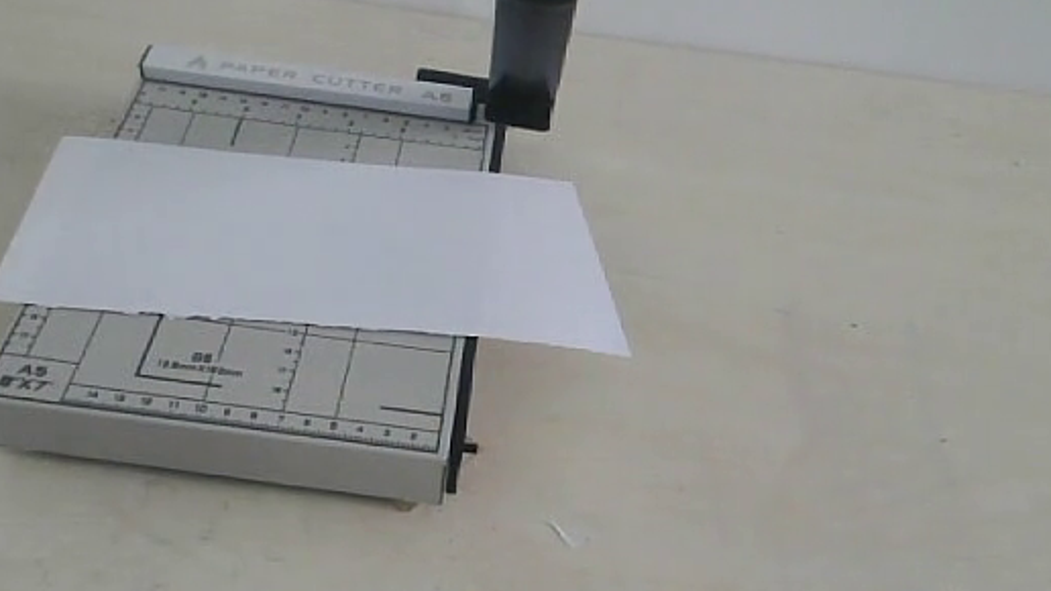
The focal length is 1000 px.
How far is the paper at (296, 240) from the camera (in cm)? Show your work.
Real span ~ 25.0 cm
Opposite edges: (25, 218), (600, 266)
Span in pixels = sqrt((600 - 25)**2 + (266 - 218)**2) = 577 px
Depth = focal length * real span / span in pixels = 1000 * 25.0 / 577 = 43.3 cm
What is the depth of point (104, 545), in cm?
38.1
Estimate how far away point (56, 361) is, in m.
0.39
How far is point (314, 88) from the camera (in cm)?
49.6
